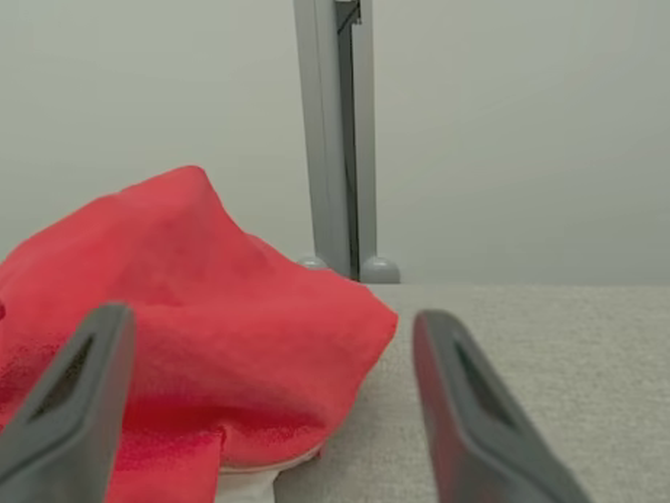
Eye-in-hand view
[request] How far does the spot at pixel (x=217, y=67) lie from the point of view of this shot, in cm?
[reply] approx. 65.8 centimetres
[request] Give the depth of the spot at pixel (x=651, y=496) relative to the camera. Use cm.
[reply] approx. 25.1 centimetres
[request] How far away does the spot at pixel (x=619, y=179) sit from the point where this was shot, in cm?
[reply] approx. 65.3 centimetres
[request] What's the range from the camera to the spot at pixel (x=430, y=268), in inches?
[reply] approx. 28.2 inches
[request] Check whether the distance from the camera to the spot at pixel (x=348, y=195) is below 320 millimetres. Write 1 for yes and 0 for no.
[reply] 0
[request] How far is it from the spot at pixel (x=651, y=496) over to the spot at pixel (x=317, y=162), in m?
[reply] approx. 0.486 metres
